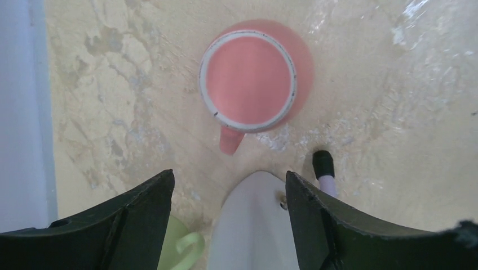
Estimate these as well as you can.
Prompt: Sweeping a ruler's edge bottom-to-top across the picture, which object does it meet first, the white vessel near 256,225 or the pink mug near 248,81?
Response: The white vessel.

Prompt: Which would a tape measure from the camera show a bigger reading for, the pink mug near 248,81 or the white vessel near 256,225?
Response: The white vessel.

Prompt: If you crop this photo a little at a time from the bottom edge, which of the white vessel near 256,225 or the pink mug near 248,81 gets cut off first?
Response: The white vessel.

